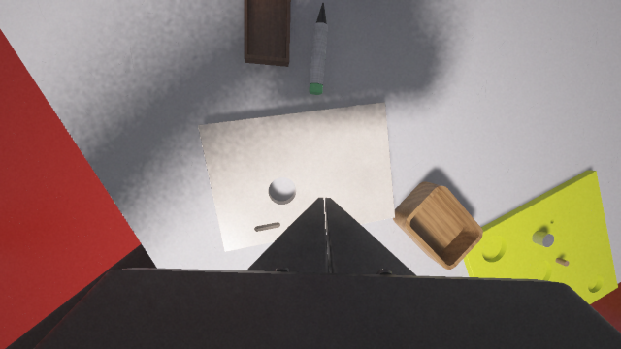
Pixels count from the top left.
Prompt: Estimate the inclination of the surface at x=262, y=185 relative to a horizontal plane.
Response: Approximately 0 deg.

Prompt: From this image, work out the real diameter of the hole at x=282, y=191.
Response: Approximately 29 millimeters.

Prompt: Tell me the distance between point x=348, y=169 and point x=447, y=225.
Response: Approximately 155 millimeters.

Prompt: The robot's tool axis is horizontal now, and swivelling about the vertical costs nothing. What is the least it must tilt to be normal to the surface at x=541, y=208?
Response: Approximately 90 deg.

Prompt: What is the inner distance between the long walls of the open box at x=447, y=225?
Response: Approximately 55 millimeters.

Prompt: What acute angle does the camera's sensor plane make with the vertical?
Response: Approximately 78 deg.

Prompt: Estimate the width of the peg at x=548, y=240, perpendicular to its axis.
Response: Approximately 18 millimeters.

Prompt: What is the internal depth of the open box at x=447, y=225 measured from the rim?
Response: Approximately 23 millimeters.

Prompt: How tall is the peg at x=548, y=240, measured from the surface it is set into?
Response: Approximately 12 millimeters.

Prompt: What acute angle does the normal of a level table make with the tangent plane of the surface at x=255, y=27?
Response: Approximately 90 deg.

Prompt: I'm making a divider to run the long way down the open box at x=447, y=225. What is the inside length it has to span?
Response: Approximately 82 millimeters.

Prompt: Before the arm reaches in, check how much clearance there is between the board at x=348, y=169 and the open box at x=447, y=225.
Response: Approximately 5 millimeters.

